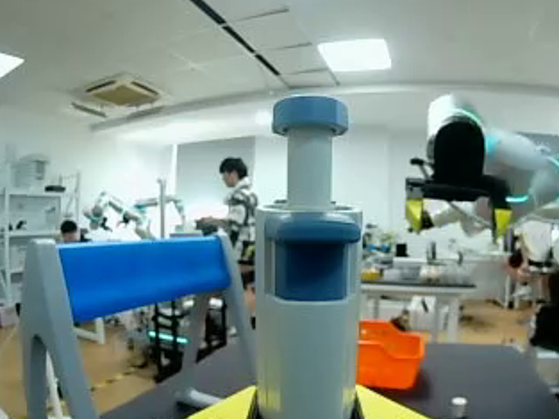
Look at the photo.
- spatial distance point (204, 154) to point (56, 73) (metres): 3.24
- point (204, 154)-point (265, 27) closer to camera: point (265, 27)
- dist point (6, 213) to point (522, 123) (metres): 6.51
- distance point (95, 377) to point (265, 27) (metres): 2.93
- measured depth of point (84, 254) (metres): 0.30
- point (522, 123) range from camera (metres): 4.33
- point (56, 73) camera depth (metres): 3.27
